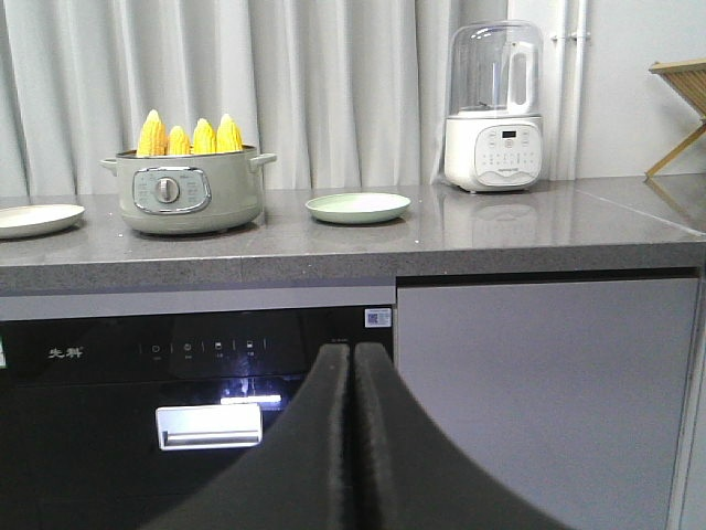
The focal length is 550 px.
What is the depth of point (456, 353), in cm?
85.7
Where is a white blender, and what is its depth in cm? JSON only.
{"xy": [493, 118], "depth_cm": 119.9}
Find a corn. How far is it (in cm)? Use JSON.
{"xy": [152, 135], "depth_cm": 99.1}
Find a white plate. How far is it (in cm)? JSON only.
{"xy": [60, 218], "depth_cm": 97.0}
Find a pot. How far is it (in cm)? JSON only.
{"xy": [184, 193], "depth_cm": 86.8}
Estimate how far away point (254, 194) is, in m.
0.958
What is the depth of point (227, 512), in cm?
6.0
